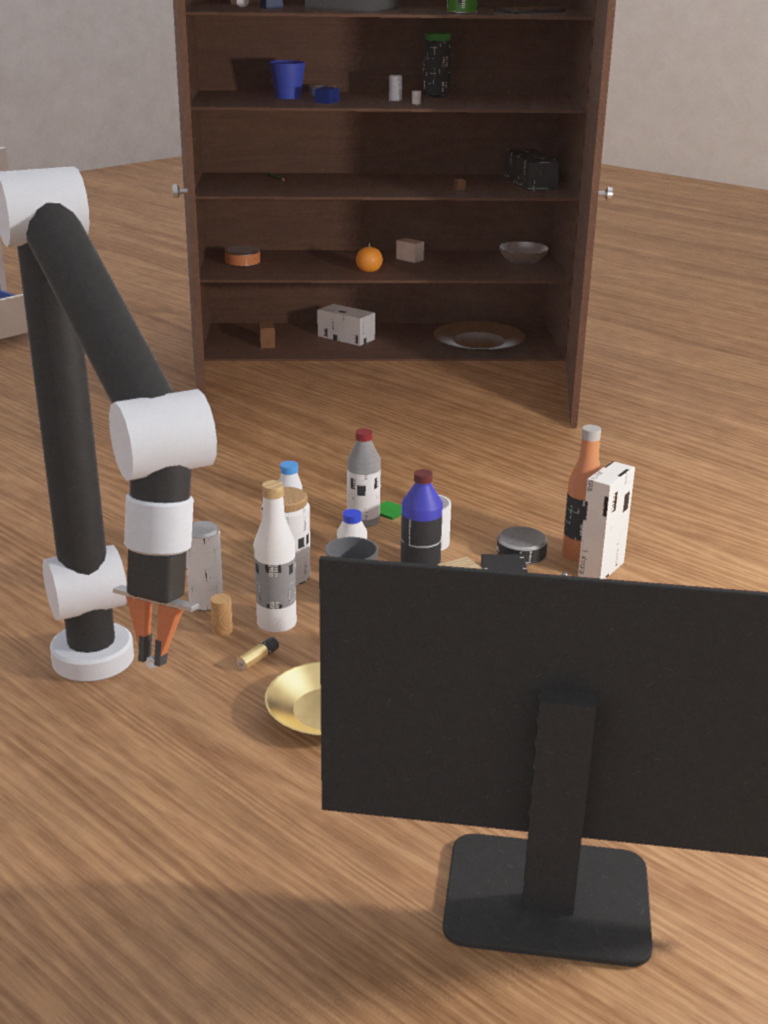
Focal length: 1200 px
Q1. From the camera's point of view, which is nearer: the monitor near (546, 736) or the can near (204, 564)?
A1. The monitor is the nearer one.

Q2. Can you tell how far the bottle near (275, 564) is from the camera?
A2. 1.76m or so.

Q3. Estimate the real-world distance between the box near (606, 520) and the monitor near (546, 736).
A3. I'd say 0.77m.

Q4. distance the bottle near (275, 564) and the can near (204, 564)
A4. I'd say 0.13m.

